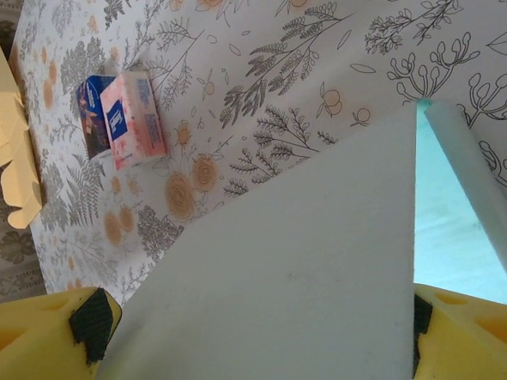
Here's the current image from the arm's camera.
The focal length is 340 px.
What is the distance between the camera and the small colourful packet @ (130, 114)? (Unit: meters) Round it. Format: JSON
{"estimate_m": 0.27}
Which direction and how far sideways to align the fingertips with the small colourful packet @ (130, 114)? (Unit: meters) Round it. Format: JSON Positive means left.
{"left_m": 0.09}
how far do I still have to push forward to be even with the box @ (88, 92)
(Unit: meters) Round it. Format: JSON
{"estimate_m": 0.25}
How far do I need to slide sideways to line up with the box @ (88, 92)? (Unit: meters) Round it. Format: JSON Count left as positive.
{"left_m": 0.15}
